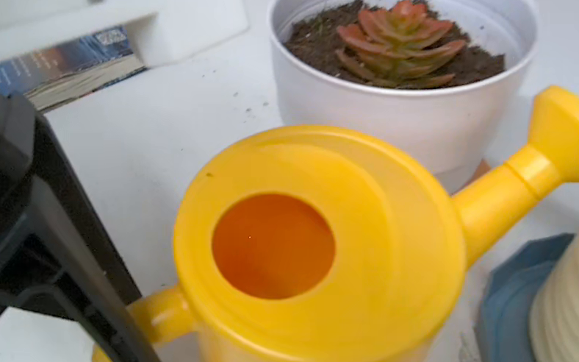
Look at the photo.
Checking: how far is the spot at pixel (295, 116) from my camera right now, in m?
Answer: Around 0.253 meters
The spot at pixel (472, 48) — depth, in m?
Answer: Around 0.293 meters
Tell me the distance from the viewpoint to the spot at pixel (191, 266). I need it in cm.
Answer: Around 15.3 centimeters
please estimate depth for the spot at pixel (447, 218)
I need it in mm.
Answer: Around 165 millimeters
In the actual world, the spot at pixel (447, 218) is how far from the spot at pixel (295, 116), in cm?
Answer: Around 10.8 centimeters
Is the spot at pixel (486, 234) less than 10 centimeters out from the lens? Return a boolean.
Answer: False
